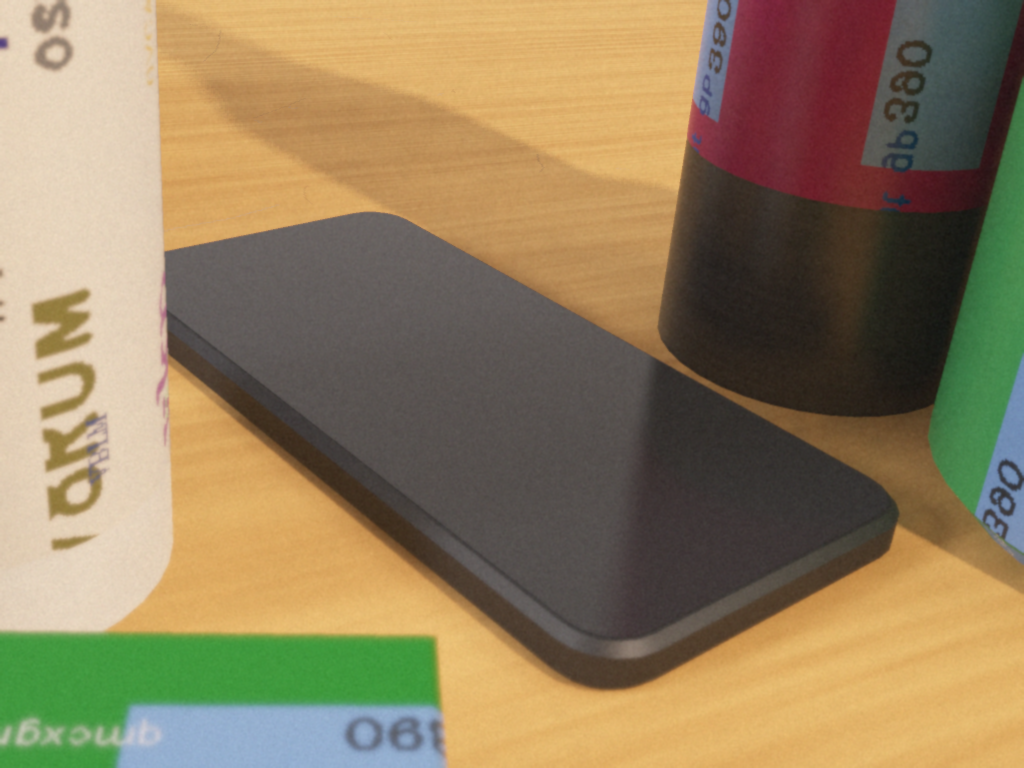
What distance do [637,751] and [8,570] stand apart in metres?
0.08

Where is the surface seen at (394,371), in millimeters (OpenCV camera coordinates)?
(-20, -2, 229)

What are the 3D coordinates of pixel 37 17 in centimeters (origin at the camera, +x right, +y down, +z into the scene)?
(-4.8, -3.7, 13.6)

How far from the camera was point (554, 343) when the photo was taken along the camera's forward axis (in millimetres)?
244

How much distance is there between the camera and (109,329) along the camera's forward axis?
15.9 centimetres

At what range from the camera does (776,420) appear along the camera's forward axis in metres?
0.24

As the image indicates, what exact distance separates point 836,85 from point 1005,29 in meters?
0.03

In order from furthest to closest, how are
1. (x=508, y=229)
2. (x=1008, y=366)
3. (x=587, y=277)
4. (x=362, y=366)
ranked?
1. (x=508, y=229)
2. (x=587, y=277)
3. (x=362, y=366)
4. (x=1008, y=366)

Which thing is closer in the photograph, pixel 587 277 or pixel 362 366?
pixel 362 366

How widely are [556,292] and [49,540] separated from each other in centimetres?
14.3

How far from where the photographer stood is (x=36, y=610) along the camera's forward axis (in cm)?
16.6

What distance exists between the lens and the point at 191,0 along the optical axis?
1.573ft

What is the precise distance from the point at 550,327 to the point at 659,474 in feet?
0.17

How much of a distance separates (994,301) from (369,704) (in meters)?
0.13

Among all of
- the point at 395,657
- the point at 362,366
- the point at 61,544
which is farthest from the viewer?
the point at 362,366

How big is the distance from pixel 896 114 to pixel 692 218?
0.145 feet

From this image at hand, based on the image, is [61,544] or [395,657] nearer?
[395,657]

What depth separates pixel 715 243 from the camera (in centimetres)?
24.5

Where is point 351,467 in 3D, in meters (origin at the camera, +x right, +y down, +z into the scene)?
(-0.024, 0.013, 0.202)

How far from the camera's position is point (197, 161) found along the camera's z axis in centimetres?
33.4

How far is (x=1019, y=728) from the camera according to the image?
175 millimetres

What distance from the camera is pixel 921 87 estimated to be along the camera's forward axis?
0.714 feet
